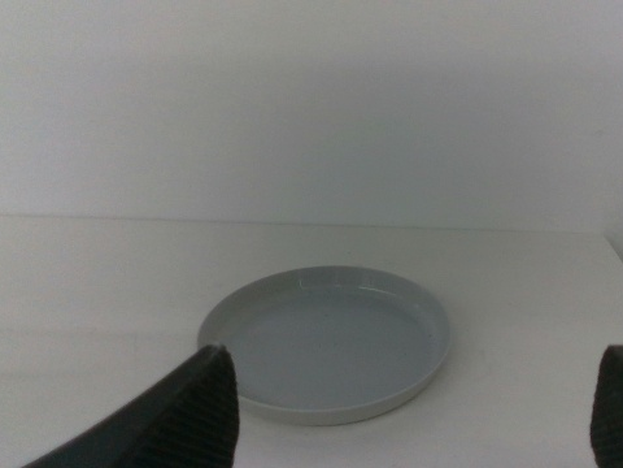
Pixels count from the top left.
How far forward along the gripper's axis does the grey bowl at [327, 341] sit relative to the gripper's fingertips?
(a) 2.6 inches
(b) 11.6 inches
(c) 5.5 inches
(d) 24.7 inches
b
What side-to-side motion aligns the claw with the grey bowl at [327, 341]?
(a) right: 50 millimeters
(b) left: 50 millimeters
b
